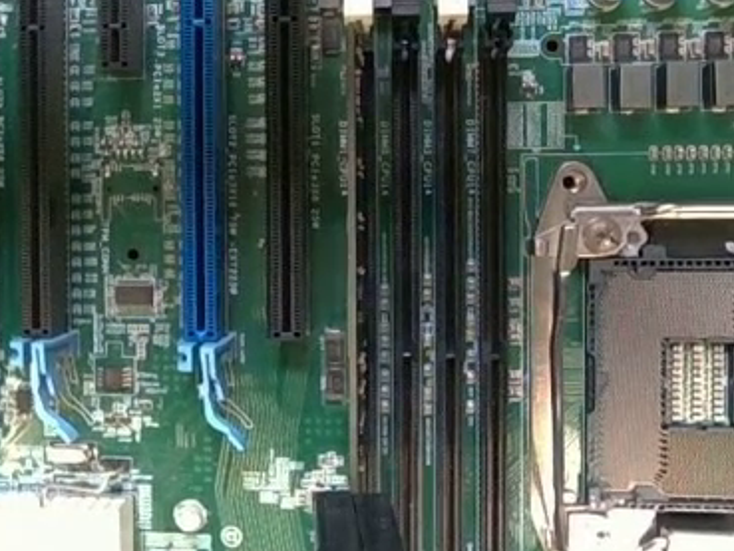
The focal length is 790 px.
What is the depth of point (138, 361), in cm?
19.8
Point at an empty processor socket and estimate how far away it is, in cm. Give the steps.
Pixel: (701, 378)
Endpoints: (702, 259), (702, 504)
Apparent span = 504 - 259 = 245 px
Physical span ≈ 5.7 cm
Depth = focal length × physical span / apparent span = 790 × 5.7 / 245 = 18.4 cm
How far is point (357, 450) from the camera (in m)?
0.19
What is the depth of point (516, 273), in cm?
18.6
